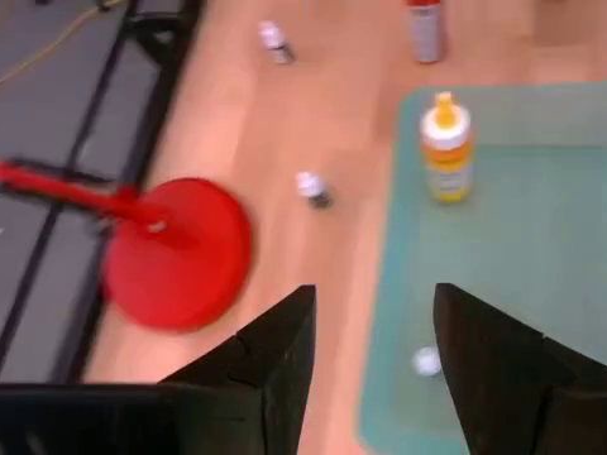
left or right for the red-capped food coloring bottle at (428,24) right
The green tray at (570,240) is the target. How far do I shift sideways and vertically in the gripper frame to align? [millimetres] 161 right and 56 down
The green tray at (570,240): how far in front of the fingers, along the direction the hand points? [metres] 0.191
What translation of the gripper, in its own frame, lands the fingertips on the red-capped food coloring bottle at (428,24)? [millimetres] 63 right, 104 up and 297 forward
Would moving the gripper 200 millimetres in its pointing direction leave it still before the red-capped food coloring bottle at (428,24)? yes
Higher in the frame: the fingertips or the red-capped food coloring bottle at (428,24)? the red-capped food coloring bottle at (428,24)
